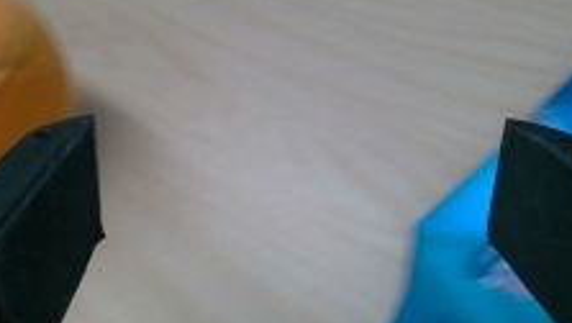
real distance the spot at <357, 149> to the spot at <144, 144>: 10.1 centimeters
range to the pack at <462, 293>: 14.1 centimeters
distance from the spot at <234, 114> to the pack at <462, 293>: 16.1 centimeters
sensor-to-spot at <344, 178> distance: 24.2 centimeters
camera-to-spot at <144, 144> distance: 26.6 centimeters
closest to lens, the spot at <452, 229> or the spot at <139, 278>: The spot at <452, 229>
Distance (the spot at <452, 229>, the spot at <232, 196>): 11.0 centimeters
